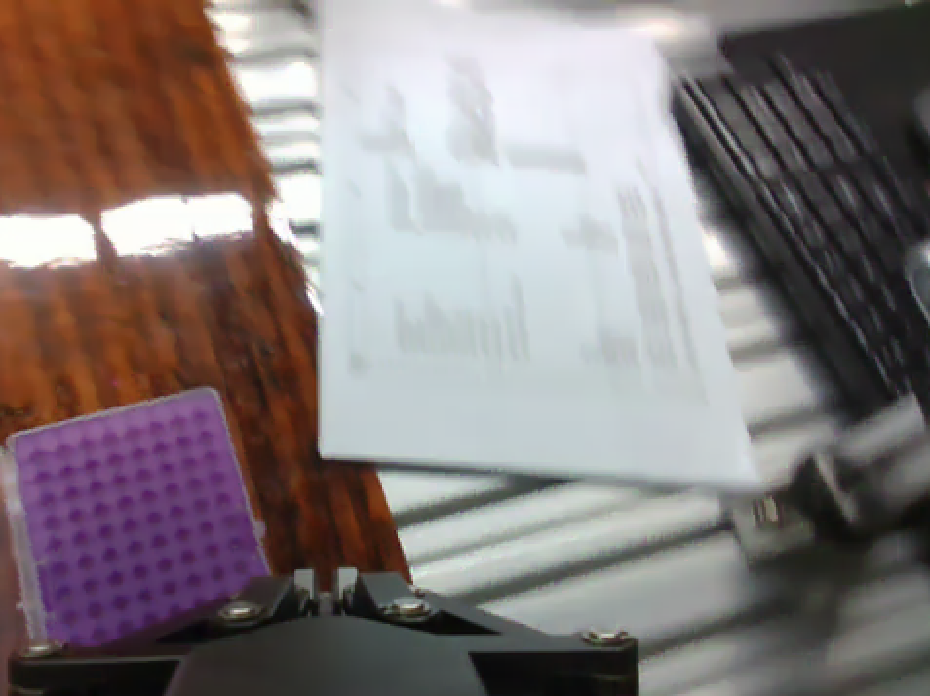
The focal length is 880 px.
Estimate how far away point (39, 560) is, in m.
0.321
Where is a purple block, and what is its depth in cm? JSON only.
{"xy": [137, 515], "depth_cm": 33.4}
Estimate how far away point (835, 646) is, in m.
0.401
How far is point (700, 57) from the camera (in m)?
0.567
